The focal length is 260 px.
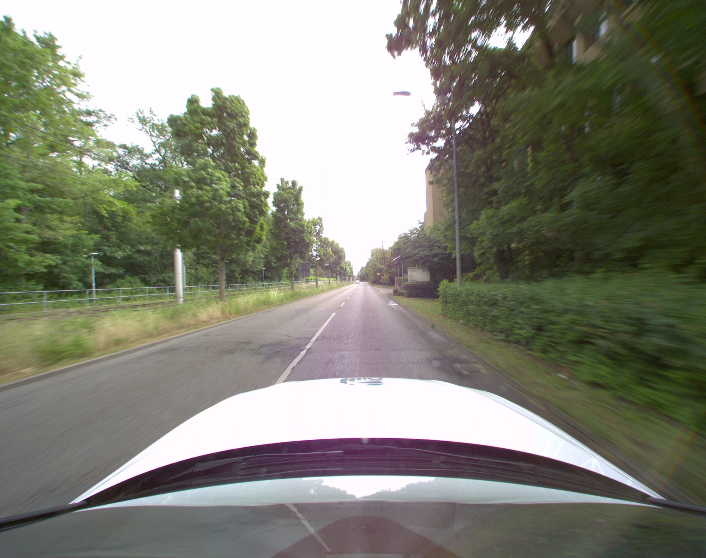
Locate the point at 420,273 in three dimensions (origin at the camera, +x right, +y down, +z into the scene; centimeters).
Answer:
(527, -32, 2244)

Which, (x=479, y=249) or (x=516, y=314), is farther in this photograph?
(x=479, y=249)

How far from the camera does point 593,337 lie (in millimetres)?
3384

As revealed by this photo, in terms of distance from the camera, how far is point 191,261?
30.3 m

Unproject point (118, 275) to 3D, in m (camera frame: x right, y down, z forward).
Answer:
(-22.98, -0.21, 25.39)

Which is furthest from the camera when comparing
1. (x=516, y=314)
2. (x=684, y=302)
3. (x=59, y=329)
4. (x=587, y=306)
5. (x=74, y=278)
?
(x=74, y=278)

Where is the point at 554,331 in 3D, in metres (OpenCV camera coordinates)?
(3.17, 0.87, 4.26)

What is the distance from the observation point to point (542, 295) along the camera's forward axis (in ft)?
14.6

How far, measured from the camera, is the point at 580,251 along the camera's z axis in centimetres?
536

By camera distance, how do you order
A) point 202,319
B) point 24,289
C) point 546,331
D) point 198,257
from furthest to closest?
point 198,257, point 24,289, point 202,319, point 546,331

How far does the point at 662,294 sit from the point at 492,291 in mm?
3509

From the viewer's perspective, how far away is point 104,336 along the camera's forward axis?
6730 millimetres

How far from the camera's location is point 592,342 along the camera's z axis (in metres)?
3.30

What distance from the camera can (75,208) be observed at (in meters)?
23.2

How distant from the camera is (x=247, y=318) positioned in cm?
1102

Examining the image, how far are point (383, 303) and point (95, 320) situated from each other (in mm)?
13281

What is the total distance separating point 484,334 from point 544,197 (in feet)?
12.7

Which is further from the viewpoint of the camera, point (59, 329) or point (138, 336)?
point (138, 336)

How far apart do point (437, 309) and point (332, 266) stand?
39.4 metres

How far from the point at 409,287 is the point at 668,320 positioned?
57.9 feet

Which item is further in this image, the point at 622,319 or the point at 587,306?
the point at 587,306

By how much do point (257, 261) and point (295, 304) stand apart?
30625 mm

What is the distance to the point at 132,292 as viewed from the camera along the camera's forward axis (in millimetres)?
24250
